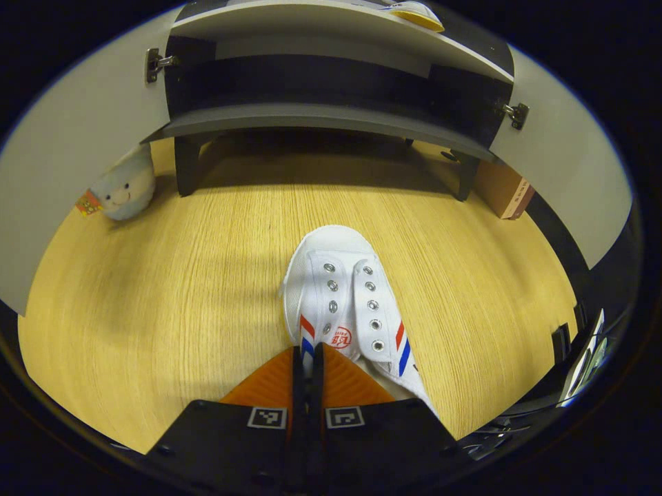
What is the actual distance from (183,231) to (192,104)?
8.01 inches

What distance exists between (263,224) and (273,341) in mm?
150

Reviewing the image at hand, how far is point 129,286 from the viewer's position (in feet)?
0.532

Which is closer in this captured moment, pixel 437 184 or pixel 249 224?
pixel 249 224

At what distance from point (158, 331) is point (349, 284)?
7.22 inches

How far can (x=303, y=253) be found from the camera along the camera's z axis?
177 mm

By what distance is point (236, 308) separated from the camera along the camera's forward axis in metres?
0.180

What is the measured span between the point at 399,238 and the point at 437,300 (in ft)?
0.325

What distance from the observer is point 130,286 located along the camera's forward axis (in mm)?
162

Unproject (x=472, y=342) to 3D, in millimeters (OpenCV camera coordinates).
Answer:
(162, 117, 188)

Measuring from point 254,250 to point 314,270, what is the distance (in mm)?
93

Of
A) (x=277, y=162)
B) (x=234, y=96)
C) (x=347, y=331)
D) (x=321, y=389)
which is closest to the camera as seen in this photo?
(x=321, y=389)

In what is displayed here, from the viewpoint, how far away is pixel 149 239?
0.668 ft

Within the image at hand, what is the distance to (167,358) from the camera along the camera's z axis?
0.432ft

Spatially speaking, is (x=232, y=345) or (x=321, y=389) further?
(x=232, y=345)

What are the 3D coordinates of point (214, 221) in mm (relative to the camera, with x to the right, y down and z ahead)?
(-141, -38, 239)

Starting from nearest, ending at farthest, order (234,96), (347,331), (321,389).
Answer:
(321,389)
(347,331)
(234,96)

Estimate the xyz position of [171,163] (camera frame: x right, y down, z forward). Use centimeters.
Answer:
(-29.0, -18.3, 30.1)

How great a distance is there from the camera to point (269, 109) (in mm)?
181

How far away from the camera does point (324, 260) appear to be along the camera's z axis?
6.67 inches

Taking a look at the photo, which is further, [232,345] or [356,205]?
[356,205]

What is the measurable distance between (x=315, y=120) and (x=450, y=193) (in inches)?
12.08

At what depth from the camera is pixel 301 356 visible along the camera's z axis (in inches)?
4.64
